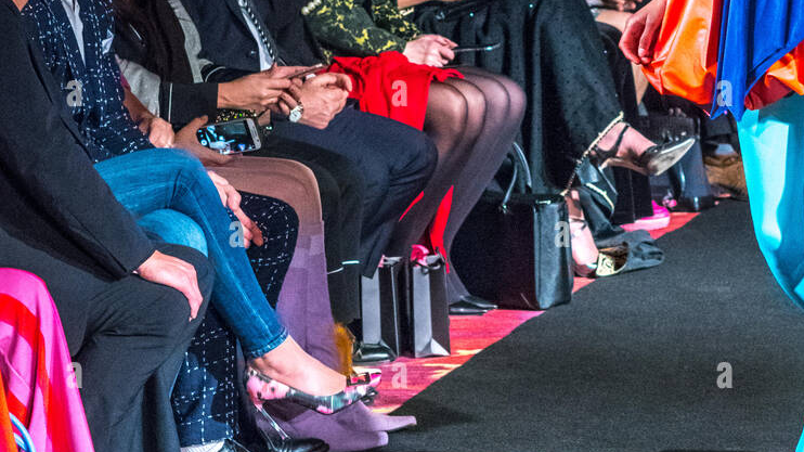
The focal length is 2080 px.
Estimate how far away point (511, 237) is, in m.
4.574
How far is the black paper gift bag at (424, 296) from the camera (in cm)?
416.4
